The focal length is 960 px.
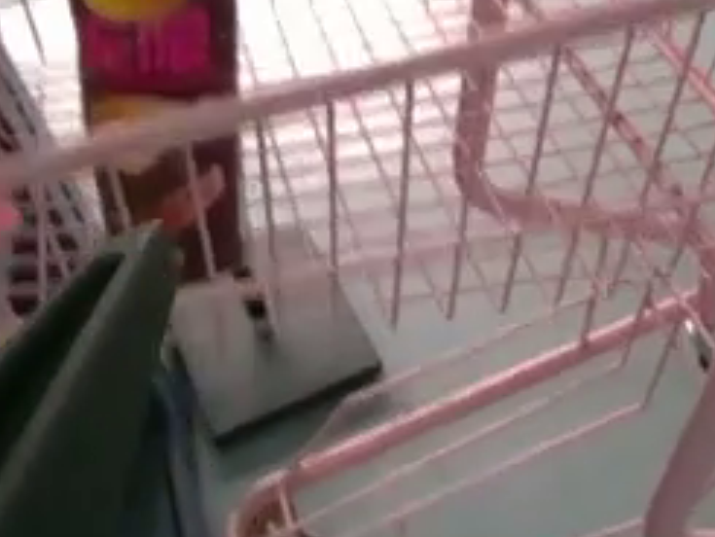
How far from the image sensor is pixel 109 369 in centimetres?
10.5

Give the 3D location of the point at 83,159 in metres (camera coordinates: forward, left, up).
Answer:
(0.339, 0.092, 0.037)

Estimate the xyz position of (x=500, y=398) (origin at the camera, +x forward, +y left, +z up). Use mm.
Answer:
(1027, -156, -141)

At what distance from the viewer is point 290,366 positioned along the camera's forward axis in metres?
1.21

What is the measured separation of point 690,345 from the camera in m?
1.07

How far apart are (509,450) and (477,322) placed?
0.716ft

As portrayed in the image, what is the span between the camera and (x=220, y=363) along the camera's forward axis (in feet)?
4.03

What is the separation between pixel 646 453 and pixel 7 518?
3.320 feet

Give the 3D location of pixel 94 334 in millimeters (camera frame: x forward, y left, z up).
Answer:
(104, 27, -7)

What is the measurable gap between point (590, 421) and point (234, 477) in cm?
41.1

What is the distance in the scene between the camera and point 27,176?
1.114 feet

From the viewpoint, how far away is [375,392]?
1.18 metres

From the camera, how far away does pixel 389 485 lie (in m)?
1.03

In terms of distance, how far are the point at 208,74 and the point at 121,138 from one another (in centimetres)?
6.8

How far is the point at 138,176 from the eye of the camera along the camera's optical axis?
414 mm

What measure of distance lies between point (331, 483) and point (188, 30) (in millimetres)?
725

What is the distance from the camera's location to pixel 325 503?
1.01m
